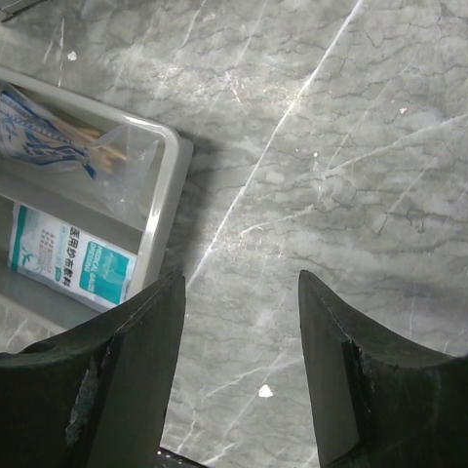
Input: Is the separation between the white printed packet at x=50, y=253 and the tool tip below 400mm?
Output: Yes
